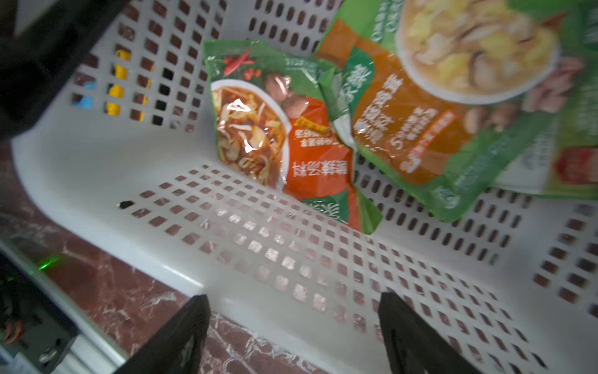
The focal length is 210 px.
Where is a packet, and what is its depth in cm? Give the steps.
Pixel: (279, 143)
Edges: (220, 158), (330, 124)
Size in pixels = sqrt((330 - 220)^2 + (158 - 124)^2) = 115 px
Actual size ≈ 9.6 cm
Depth = focal length * actual size / size in pixels = 210 * 9.6 / 115 = 17.5 cm
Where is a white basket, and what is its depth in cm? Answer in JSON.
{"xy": [495, 275], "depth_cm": 16.3}
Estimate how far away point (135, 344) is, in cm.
23.9
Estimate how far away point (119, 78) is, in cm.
12.4
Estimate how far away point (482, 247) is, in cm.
16.5
